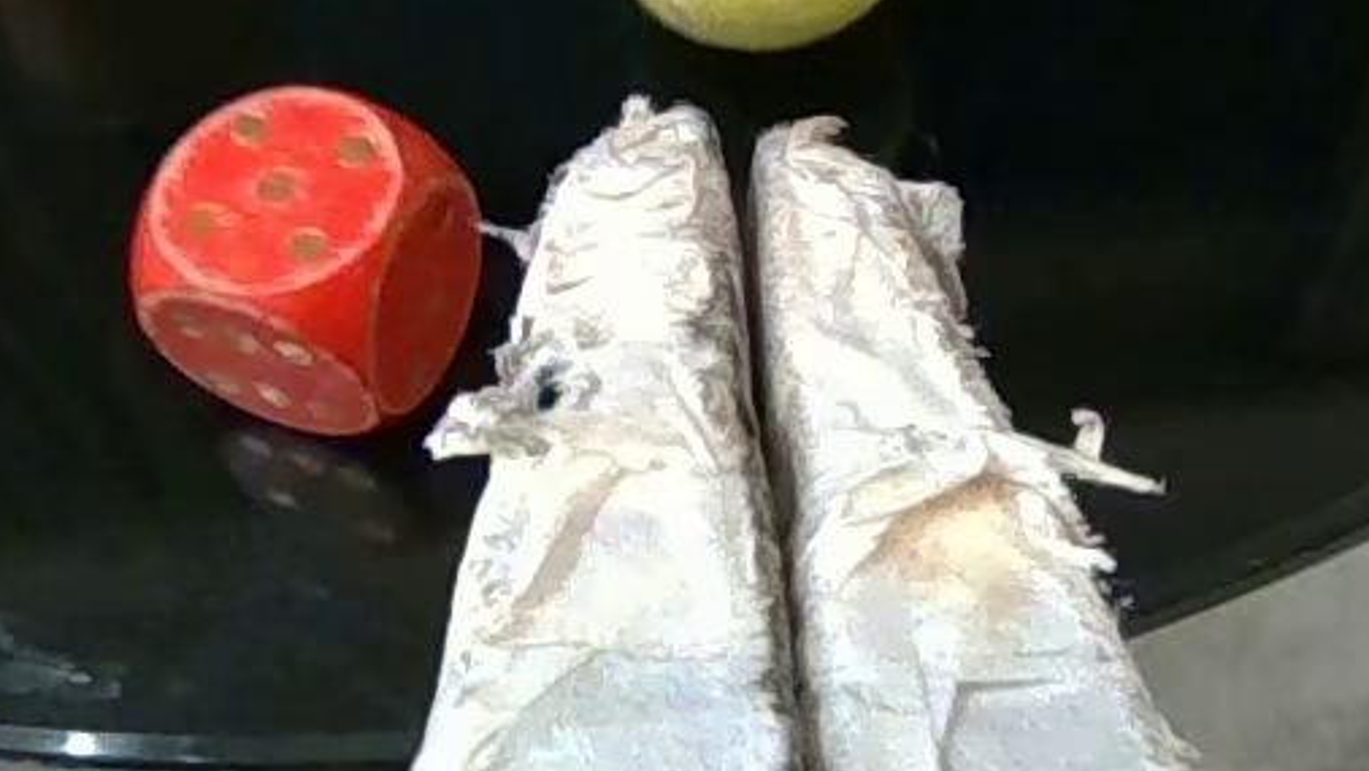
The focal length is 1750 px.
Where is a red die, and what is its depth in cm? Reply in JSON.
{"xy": [307, 231], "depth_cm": 30.0}
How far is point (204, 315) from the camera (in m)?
0.303
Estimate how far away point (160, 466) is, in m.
0.336
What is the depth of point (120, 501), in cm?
33.2
